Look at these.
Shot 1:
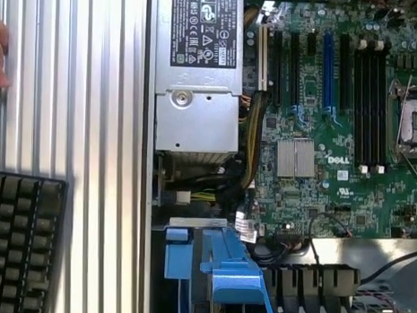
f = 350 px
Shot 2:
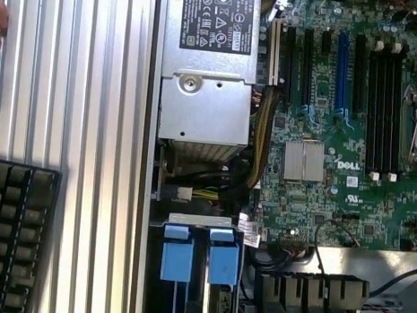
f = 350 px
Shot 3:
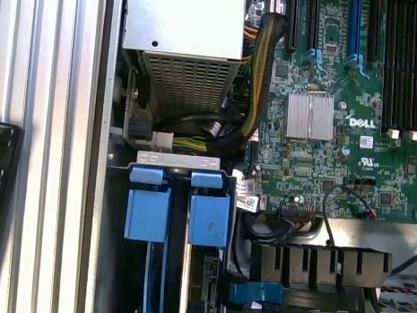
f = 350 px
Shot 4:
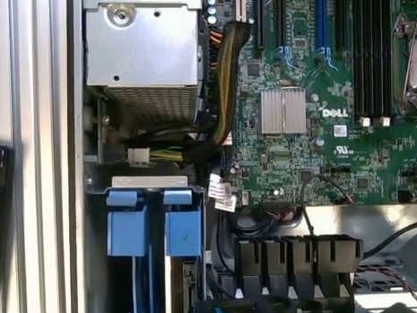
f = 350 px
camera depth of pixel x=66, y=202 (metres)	0.355
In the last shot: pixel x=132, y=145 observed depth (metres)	0.268
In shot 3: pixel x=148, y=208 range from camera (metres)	0.182
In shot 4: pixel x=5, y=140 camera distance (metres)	0.353
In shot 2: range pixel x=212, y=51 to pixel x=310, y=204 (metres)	0.218
